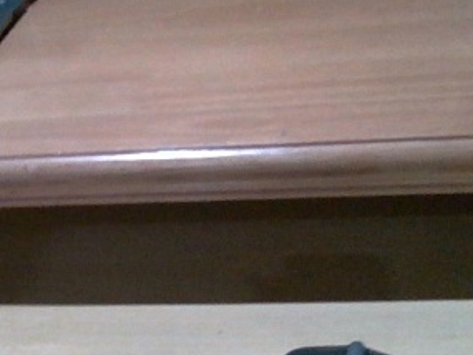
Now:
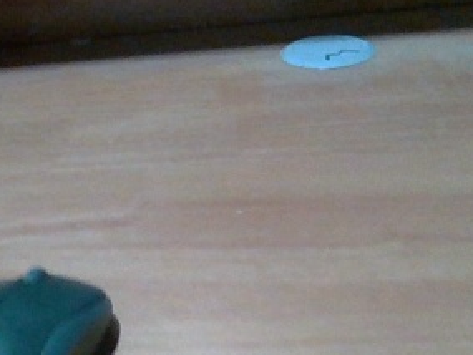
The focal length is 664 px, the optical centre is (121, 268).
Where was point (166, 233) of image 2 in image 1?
[205, 23]
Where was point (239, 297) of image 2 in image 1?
[258, 43]
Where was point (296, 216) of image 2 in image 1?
[299, 12]
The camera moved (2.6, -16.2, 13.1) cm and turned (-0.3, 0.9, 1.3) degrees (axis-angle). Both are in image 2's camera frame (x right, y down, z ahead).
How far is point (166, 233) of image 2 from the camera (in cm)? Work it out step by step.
Same point in image 1: (205, 23)
Lens distortion: small
Corrected for the turn = (205, 23) rotated by (0.3, -0.9, -1.3) degrees = (189, 18)
Disparity in y = 18 - 233 = -215 px
Pixels from centre = 18 - 268 = -250 px
Depth = (focal length * move down - pixels from centre * move ahead) / disparity = (664 * (-16.2) - (-250) * 13.1) / (-215) = (-10756.8 - (-3275)) / (-215) = -7481.8 / (-215) = 34.8 cm
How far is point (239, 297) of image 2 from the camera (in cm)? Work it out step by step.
Same point in image 1: (258, 43)
Lens distortion: small
Corrected for the turn = (258, 43) rotated by (0.3, -0.9, -1.3) degrees = (242, 37)
Disparity in y = 37 - 297 = -260 px
Pixels from centre = 37 - 268 = -231 px
Depth = (focal length * move down - pixels from centre * move ahead) / disparity = (664 * (-16.2) - (-231) * 13.1) / (-260) = (-10756.8 - (-3026.1)) / (-260) = -7730.7 / (-260) = 29.7 cm
